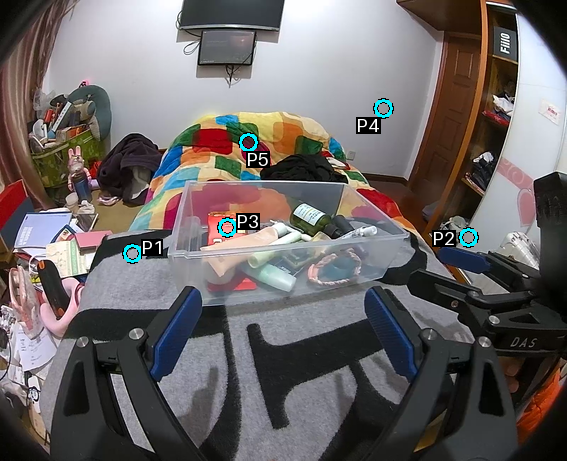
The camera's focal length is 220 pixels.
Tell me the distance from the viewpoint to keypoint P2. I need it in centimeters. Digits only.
102.3
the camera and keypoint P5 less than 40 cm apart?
no
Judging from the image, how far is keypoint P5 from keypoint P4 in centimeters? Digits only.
165.5
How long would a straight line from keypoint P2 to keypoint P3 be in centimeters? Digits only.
145.7
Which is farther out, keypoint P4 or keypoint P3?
keypoint P4
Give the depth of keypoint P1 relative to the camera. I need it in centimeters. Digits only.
24.1
